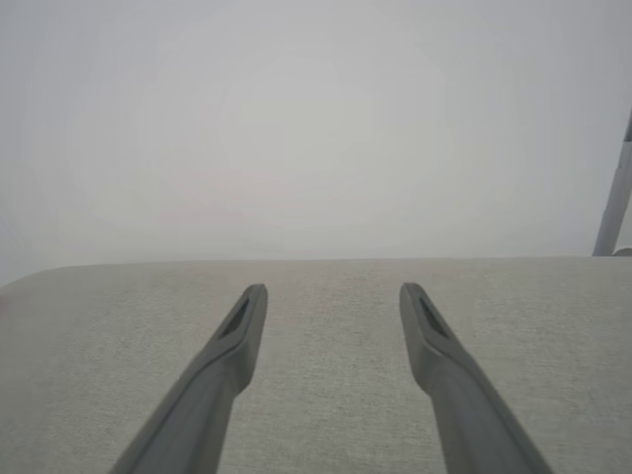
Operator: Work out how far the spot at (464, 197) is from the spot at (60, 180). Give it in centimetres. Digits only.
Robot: 74.6
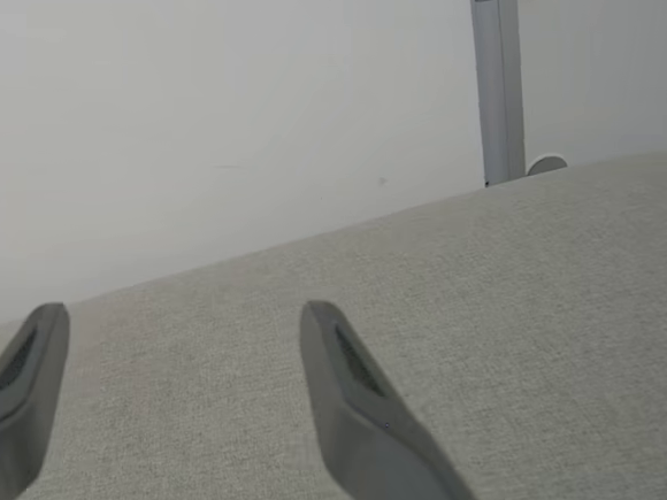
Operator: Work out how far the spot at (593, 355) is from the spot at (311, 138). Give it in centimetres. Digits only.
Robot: 33.8
